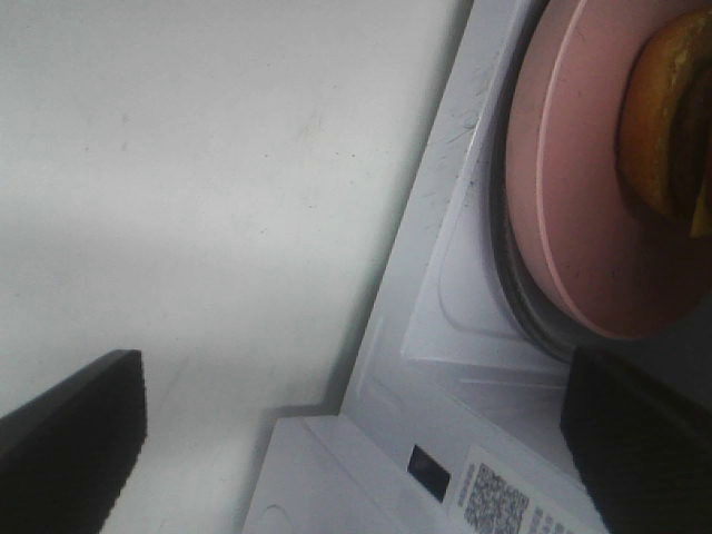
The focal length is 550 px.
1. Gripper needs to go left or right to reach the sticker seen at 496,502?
Right
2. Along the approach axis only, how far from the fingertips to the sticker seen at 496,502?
1.9 centimeters
